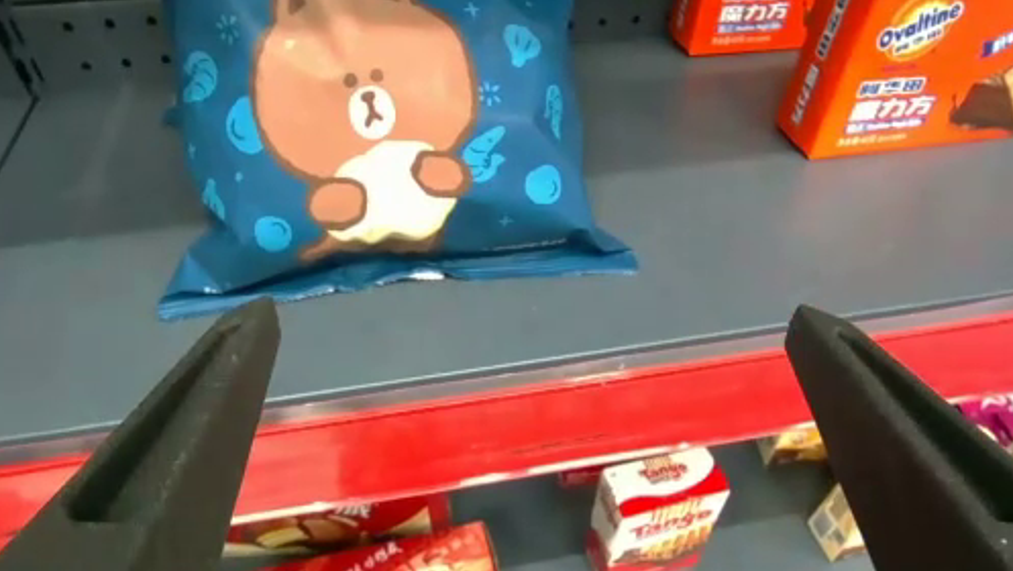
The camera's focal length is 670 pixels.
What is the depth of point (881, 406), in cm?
9.6
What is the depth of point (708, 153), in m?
0.390
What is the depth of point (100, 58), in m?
0.414
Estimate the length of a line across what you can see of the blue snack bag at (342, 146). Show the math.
Physical span ≈ 16.3 cm
Edge pixels: (188, 146), (579, 146)
Span in the image = 579 − 188 = 391 px
